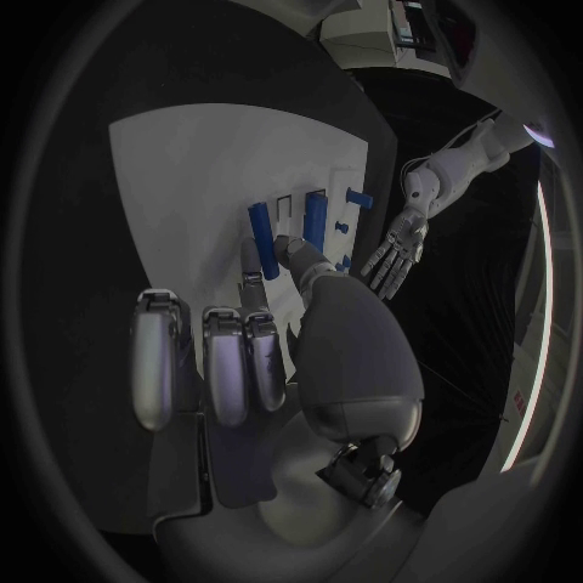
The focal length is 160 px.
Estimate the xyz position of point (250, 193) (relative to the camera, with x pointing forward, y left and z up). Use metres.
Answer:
(0.133, 0.033, 0.069)

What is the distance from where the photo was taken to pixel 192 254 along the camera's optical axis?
11.3 cm

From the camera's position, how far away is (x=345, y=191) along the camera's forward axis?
0.252m

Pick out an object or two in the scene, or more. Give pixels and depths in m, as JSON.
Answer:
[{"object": "board", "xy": [182, 182], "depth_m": 0.088}]

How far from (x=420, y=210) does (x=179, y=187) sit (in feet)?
1.596

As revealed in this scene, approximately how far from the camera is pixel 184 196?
0.093 metres

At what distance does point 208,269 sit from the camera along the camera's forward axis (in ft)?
0.419

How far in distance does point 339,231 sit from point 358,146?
14.3 centimetres

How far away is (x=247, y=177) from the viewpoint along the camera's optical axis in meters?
0.125

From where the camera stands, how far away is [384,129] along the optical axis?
12.69 inches

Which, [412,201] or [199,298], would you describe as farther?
[412,201]

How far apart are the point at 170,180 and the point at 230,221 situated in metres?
0.056

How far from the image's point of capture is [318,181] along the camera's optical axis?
0.197 metres

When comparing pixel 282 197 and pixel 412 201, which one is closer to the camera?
pixel 282 197

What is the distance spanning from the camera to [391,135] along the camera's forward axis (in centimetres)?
38.5

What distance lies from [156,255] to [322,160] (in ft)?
0.673

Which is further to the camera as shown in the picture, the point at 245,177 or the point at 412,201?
the point at 412,201

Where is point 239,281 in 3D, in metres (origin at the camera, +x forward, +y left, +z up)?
(0.159, 0.048, 0.008)
